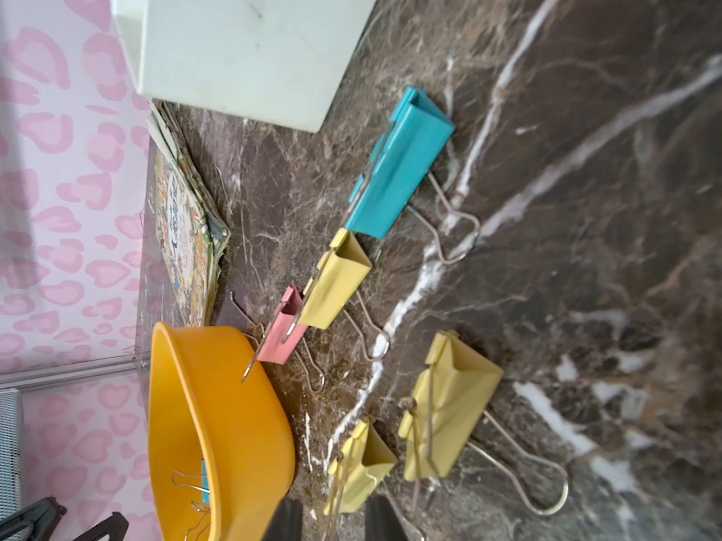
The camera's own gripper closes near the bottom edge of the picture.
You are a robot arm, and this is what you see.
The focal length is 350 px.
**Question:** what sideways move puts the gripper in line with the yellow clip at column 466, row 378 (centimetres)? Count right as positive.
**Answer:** 4.6

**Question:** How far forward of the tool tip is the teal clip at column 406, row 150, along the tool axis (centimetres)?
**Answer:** 8.0

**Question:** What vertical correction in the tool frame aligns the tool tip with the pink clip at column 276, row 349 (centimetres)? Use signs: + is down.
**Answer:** 3.5

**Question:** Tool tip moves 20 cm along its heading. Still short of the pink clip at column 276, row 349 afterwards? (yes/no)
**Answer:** no

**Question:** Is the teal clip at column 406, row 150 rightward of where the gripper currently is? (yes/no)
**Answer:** yes

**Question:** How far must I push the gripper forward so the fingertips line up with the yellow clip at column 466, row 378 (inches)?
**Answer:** 1.4

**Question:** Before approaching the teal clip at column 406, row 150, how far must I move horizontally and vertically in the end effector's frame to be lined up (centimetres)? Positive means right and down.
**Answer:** [2.8, -8.1]

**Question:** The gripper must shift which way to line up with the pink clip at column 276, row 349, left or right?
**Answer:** left

